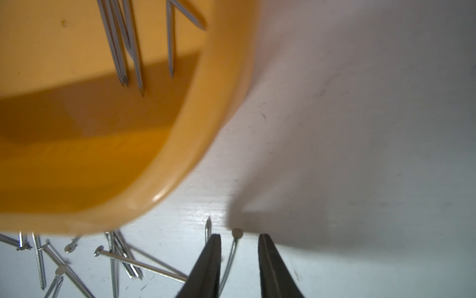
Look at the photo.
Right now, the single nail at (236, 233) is 9 millimeters from the gripper tips.
